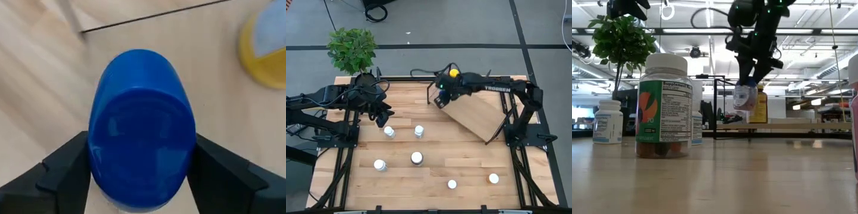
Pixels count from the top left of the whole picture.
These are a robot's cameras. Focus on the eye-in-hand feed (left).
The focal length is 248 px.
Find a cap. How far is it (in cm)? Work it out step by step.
Pixel: (141, 97)
Edge pixels: (89, 120), (196, 142)
Apparent size = √((196 - 89)² + (142 - 120)²) = 109 px
Real size ≈ 3.9 cm
Depth = focal length · real size / apparent size = 248 · 3.9 / 109 = 8.9 cm
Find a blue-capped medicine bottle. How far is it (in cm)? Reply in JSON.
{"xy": [141, 122], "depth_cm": 8.5}
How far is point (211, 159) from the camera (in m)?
0.080
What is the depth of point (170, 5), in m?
0.264
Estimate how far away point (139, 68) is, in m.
0.095
